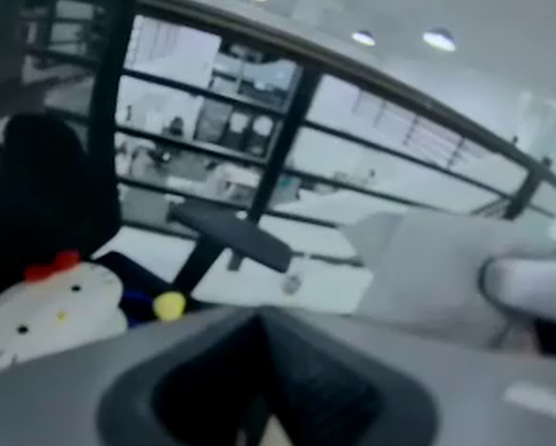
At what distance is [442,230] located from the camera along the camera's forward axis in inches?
6.26

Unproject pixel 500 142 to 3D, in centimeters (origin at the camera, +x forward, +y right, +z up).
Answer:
(103.1, 97.7, 30.8)

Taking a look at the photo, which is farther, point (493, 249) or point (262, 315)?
point (493, 249)

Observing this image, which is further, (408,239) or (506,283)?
(408,239)

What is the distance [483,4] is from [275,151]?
4.92 metres

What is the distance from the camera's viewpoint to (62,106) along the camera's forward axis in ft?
1.08

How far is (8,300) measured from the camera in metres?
0.33

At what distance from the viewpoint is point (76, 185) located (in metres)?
0.40

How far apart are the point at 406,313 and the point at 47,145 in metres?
0.47

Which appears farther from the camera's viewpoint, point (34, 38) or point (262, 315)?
point (34, 38)

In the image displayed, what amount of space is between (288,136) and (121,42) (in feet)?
1.85

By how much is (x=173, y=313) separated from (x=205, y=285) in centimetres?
59.8

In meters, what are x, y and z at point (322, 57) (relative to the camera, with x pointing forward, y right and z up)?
(0.699, 0.132, 0.457)

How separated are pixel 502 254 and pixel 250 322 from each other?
134 mm

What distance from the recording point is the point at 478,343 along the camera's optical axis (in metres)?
0.14

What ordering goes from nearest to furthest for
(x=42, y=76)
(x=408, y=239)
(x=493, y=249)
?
(x=493, y=249)
(x=408, y=239)
(x=42, y=76)

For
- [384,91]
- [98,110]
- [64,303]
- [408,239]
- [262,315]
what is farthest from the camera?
[384,91]

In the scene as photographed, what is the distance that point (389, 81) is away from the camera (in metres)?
0.78

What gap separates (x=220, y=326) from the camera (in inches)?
3.69

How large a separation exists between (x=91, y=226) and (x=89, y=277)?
0.11 m

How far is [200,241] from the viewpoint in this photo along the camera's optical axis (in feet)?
1.77

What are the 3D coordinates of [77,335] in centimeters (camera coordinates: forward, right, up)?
(32.4, -26.1, -16.2)

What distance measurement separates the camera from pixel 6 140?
0.880ft
